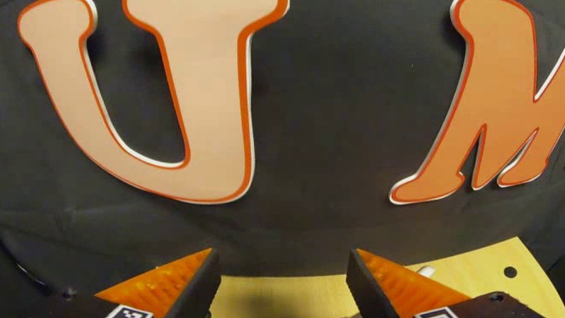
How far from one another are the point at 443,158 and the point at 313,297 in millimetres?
506

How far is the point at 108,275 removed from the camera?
56.0 centimetres

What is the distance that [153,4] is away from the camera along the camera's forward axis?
6.97 inches

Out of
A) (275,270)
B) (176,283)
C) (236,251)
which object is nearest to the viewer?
(176,283)

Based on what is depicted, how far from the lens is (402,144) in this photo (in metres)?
0.298

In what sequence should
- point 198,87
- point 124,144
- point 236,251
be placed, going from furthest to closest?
point 236,251 → point 124,144 → point 198,87

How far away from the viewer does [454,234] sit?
47.5 centimetres

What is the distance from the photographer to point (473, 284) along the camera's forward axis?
558mm

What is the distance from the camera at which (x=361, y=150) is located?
0.301m

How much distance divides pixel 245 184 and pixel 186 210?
12.9cm

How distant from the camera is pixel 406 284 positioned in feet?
0.326

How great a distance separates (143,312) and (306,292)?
646mm

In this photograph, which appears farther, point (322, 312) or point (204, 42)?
point (322, 312)

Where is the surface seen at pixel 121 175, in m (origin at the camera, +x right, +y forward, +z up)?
(-0.218, 0.326, -0.030)

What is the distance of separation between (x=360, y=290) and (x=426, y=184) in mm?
278

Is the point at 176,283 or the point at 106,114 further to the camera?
the point at 106,114

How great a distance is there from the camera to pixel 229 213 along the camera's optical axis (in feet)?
1.232

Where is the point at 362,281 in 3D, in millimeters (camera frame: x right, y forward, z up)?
(39, 119, -70)

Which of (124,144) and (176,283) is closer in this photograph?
(176,283)

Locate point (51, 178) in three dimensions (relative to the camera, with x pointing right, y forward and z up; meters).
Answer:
(-0.364, 0.316, -0.046)

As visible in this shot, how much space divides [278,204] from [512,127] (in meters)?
0.361

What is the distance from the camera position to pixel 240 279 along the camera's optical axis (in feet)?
2.127

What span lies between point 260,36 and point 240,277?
64.3 cm
